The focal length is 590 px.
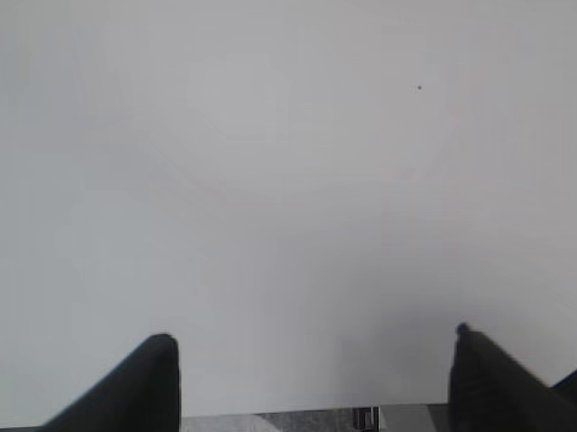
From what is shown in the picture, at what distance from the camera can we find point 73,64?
32.1cm

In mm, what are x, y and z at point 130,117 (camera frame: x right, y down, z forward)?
(-84, -52, 320)

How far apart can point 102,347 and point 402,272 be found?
0.17 metres

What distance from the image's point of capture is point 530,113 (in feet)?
0.99

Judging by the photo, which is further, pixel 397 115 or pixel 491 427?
pixel 397 115

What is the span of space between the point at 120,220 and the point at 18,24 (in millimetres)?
116

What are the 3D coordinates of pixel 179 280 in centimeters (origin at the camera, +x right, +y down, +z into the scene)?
(-5.9, 3.5, 32.3)

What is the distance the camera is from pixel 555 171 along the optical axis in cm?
30.2

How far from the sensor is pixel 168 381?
0.11 metres

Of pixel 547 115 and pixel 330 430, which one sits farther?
pixel 330 430

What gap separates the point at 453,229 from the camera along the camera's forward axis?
309mm

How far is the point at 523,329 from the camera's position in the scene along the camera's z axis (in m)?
0.31

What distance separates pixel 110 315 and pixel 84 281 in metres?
0.02

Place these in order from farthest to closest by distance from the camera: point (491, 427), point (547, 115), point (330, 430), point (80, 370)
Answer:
point (330, 430) → point (80, 370) → point (547, 115) → point (491, 427)

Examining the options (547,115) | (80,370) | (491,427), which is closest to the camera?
(491,427)

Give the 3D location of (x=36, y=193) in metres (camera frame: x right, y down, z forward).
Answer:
(-0.136, -0.012, 0.328)

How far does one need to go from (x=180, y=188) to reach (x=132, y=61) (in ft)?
0.23

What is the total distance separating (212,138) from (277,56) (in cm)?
5.5

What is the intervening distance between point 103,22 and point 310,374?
0.710 ft

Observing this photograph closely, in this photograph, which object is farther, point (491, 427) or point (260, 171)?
point (260, 171)

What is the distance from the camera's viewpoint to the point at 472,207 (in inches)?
12.09

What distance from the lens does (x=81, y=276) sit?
12.93 inches

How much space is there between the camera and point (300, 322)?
1.046 feet
